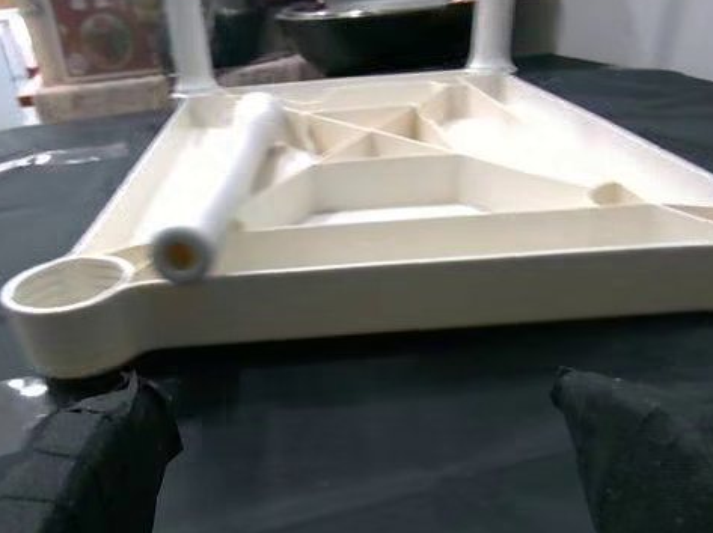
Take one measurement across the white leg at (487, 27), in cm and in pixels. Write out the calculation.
True size ~ 3.8 cm
Edges: (474, 27), (511, 27)
Size in pixels = 511 - 474 = 37 px
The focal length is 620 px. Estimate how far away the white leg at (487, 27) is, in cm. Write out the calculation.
Depth = focal length * true size / size in pixels = 620 * 3.8 / 37 = 63.7 cm
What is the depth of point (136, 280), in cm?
25.6
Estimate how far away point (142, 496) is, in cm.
8.8
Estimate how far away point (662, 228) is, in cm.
27.8
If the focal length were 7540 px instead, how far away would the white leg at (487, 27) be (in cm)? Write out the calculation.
Depth = focal length * true size / size in pixels = 7540 * 3.8 / 37 = 774.4 cm
